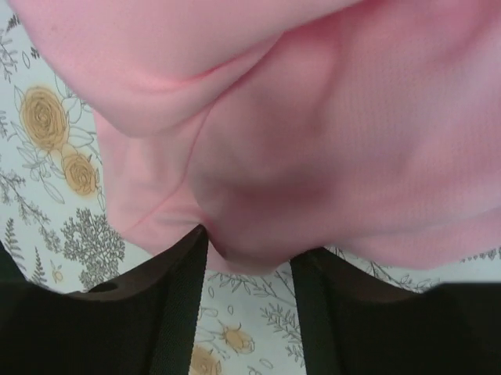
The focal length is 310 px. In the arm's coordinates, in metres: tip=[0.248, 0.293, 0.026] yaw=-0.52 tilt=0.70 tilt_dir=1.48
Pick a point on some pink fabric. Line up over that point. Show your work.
Pink fabric: at (290, 125)
Spot straight below the gripper: (247, 230)
Offset right in the picture ≈ 0.024 m
Offset up in the picture ≈ 0.051 m
Picture right, in the arm's axes = (cos(yaw), sin(yaw)) = (cos(-0.52), sin(-0.52)) = (0.868, -0.497)
Picture up, in the arm's axes = (-sin(yaw), cos(yaw)) = (0.497, 0.868)
Move = offset right · picture right + offset up · picture up = 0.024 · (0.868, -0.497) + 0.051 · (0.497, 0.868) = (0.046, 0.032) m
Goal = tip + move = (0.248, 0.293) + (0.046, 0.032) = (0.294, 0.325) m
Distance to move = √(0.046² + 0.032²) = 0.056 m
Lined up before moving (within 0.02 m)? 0.056 ≥ 0.02, so no
